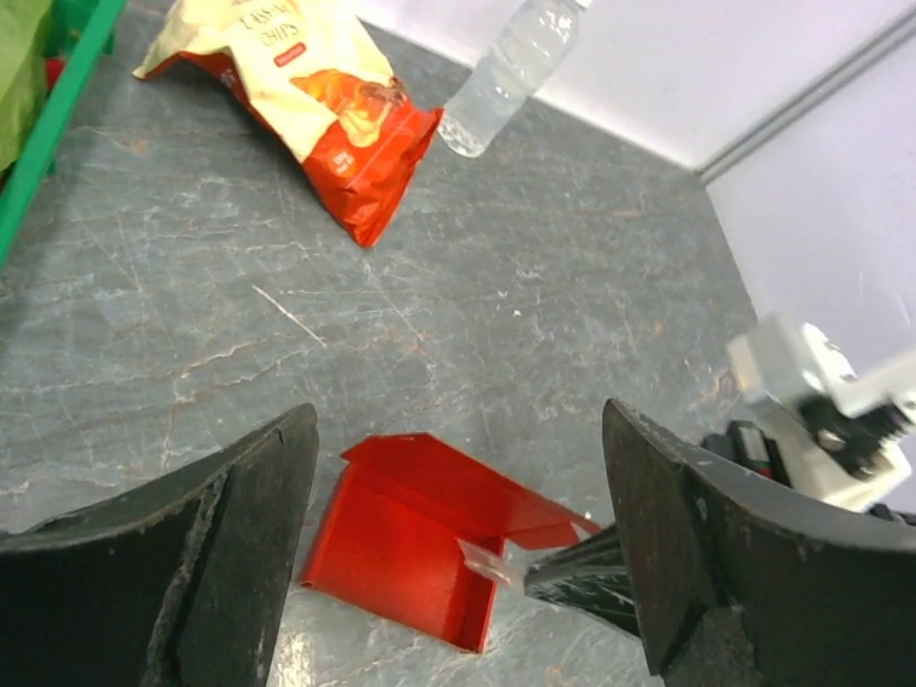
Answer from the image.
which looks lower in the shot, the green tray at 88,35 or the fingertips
the fingertips
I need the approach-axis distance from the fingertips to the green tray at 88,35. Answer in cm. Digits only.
29.9
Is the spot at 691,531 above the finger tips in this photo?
no
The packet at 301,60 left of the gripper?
yes
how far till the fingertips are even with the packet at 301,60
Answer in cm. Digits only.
41.3
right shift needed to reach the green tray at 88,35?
no
